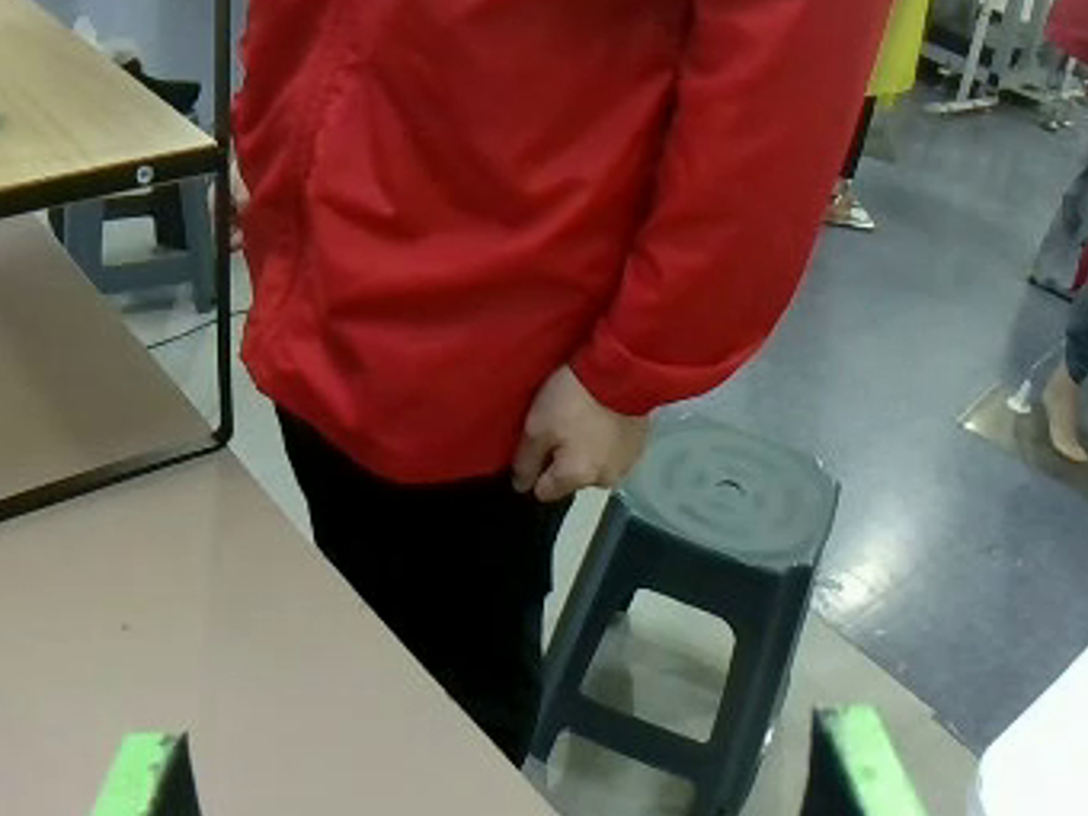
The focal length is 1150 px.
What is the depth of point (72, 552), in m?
0.499
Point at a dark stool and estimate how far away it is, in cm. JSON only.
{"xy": [692, 552], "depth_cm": 124.9}
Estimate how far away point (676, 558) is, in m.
1.262
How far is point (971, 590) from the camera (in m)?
1.840
